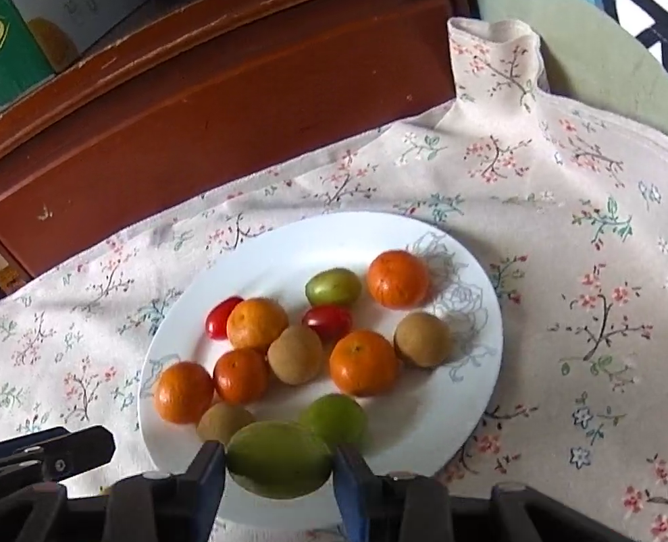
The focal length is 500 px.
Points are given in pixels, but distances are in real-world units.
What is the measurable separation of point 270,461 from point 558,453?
12.9 centimetres

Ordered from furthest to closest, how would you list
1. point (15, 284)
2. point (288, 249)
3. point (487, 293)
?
point (15, 284) → point (288, 249) → point (487, 293)

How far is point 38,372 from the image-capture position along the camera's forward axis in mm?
343

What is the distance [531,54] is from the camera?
0.945 feet

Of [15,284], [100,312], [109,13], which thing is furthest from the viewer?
[15,284]

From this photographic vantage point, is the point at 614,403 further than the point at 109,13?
No

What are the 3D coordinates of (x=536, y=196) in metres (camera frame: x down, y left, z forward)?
(-0.051, -0.132, 0.308)

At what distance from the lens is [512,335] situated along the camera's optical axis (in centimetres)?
23.9

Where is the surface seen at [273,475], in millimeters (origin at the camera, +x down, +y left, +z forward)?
(56, 16, 129)

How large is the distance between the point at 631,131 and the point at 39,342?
442mm

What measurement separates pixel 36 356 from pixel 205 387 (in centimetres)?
21.4

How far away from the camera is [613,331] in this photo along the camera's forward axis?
225mm

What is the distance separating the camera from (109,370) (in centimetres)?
31.6

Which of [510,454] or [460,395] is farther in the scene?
[460,395]

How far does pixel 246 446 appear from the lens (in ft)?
0.434

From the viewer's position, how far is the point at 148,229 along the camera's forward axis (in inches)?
15.88

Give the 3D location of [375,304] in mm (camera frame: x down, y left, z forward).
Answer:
(18, -23, 278)

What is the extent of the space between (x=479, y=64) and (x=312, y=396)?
0.240 meters

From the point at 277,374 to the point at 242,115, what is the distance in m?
0.213

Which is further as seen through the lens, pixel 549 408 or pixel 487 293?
pixel 487 293

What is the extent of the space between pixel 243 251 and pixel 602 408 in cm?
23.9

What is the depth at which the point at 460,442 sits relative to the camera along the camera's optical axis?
0.199m

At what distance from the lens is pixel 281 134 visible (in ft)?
1.265
